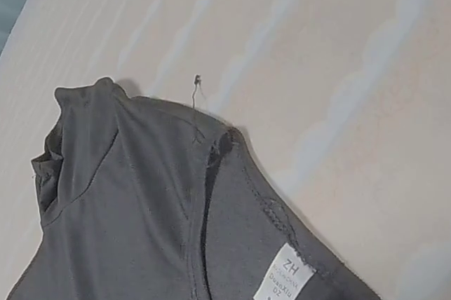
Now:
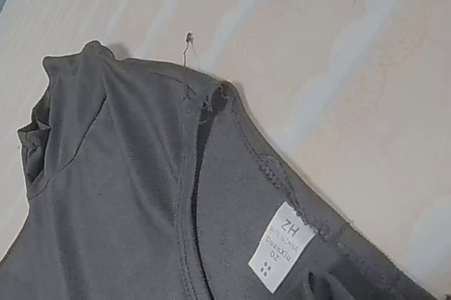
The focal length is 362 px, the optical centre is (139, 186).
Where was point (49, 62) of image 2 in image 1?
[61, 93]
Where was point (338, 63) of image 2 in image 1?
[336, 113]
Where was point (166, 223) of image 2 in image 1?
[177, 257]
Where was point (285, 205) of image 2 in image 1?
[286, 246]
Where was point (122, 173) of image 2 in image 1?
[134, 207]
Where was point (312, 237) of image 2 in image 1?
[310, 276]
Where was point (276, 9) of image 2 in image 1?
[279, 57]
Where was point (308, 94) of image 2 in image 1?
[309, 142]
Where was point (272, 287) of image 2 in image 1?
out of view
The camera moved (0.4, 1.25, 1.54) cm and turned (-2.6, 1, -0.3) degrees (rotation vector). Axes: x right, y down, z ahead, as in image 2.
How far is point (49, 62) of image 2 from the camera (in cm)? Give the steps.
In image 1: (61, 93)
Lens distortion: too large to triangulate
Depth ≈ 37.8 cm
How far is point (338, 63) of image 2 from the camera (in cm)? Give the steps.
In image 1: (336, 113)
Lens distortion: too large to triangulate
Depth ≈ 14.0 cm
